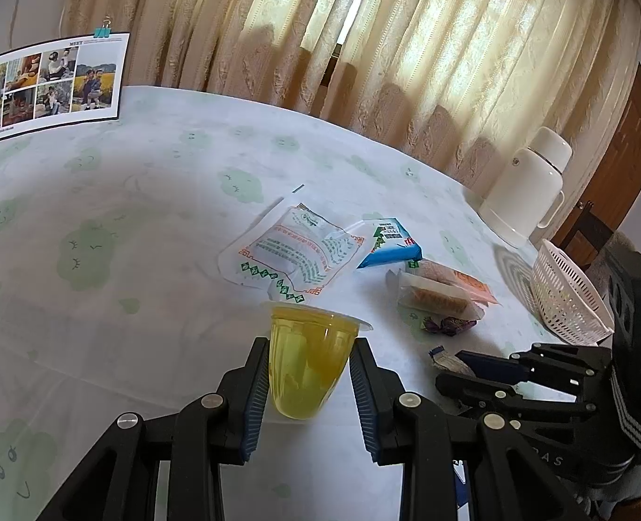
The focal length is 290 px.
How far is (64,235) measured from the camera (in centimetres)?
15.0

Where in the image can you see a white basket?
(566, 295)

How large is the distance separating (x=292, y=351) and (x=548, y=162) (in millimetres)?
573

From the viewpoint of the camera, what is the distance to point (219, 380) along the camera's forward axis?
131mm

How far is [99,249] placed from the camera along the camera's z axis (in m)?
0.156

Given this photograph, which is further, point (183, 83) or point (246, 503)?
point (183, 83)

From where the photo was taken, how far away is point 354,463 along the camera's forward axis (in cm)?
12.0

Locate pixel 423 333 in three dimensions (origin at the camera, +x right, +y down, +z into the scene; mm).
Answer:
(80, 56, 210)

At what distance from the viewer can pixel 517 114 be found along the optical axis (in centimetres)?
85.4

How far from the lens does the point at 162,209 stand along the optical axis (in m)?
0.208

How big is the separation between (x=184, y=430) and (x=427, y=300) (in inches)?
8.06

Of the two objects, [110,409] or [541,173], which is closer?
[110,409]

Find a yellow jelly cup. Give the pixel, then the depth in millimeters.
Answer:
(306,375), 109 millimeters

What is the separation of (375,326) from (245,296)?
92mm

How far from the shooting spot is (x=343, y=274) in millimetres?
195

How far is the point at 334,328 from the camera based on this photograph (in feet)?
0.361

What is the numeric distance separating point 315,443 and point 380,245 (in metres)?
0.168

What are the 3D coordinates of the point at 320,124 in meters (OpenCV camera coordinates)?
(0.002, -0.233, 0.457)

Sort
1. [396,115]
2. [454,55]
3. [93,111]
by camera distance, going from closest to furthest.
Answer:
1. [93,111]
2. [454,55]
3. [396,115]
